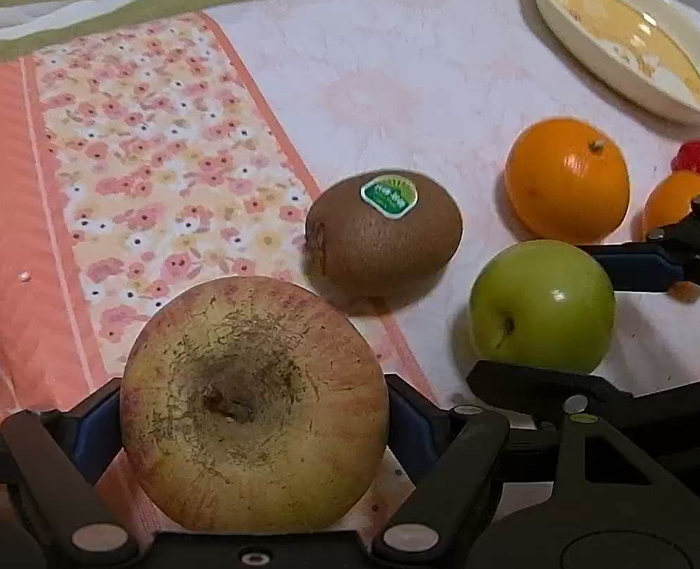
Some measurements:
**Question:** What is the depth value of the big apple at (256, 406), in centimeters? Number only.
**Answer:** 11.4

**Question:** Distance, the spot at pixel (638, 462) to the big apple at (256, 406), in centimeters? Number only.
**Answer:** 8.1

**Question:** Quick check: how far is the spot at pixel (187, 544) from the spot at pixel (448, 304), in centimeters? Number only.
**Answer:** 16.8

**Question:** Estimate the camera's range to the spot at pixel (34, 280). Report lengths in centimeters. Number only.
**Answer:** 18.1

